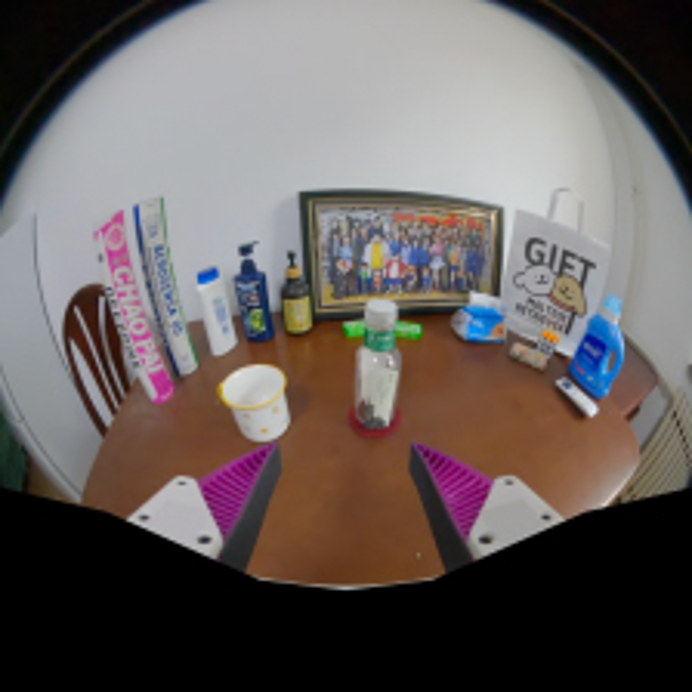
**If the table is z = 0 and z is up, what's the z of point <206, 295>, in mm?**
Roughly 152 millimetres

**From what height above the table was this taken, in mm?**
Roughly 346 millimetres

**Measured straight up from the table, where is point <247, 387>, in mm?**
Roughly 61 millimetres

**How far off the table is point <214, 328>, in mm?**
Roughly 72 millimetres

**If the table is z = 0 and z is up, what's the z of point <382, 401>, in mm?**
Roughly 80 millimetres

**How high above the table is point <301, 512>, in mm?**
Roughly 0 millimetres

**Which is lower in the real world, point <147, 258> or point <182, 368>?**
Point <182, 368>

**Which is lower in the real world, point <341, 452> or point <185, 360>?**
Point <341, 452>

